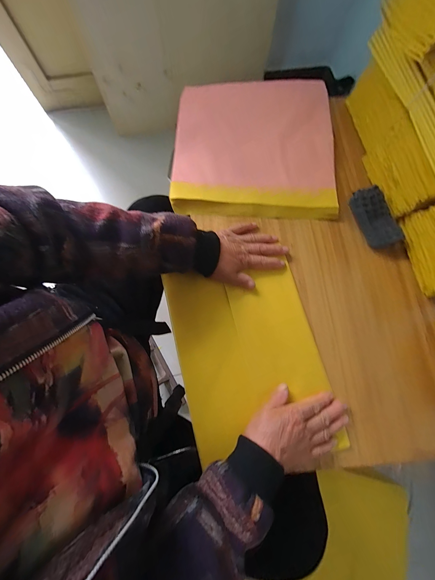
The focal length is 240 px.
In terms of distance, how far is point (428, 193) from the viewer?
1.232 ft

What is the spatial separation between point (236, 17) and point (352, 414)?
1.158 m

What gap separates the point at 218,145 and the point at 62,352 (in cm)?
43.4

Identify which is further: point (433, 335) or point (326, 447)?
point (433, 335)

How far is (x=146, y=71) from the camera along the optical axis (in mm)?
823

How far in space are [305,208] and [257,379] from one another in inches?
11.95

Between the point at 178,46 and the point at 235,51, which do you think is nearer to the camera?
the point at 178,46

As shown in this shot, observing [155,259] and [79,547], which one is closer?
[79,547]

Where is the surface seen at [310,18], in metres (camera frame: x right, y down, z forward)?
(0.355, -1.034, 0.920)

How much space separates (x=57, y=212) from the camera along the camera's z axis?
25.4 cm

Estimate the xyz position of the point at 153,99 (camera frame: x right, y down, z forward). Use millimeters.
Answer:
(-249, -737, 922)

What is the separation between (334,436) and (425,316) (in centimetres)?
25.5

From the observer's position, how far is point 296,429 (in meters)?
0.315

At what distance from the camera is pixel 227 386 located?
36.5 centimetres

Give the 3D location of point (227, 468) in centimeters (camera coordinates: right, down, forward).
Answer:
(1.2, 20.9, 28.3)

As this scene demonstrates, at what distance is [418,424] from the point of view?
1.162ft

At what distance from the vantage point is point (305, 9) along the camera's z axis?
0.898m

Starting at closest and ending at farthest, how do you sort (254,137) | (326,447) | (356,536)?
1. (326,447)
2. (254,137)
3. (356,536)

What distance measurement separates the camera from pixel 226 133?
1.494 ft

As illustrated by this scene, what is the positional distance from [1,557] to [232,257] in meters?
0.350

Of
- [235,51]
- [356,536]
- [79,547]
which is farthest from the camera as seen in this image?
[235,51]

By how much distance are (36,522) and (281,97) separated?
0.665m

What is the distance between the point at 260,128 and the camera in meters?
0.459
